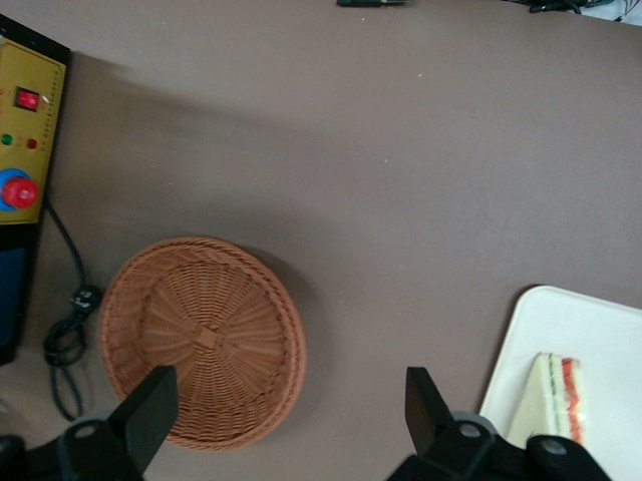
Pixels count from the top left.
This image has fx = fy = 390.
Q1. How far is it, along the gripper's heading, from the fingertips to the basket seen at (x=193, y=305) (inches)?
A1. 14.7in more.

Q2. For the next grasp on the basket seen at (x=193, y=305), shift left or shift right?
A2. Left for the basket seen at (x=193, y=305).

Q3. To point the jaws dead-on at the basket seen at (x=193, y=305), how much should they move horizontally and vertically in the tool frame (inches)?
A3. Move the gripper 6.7in to the left and 3.7in down.

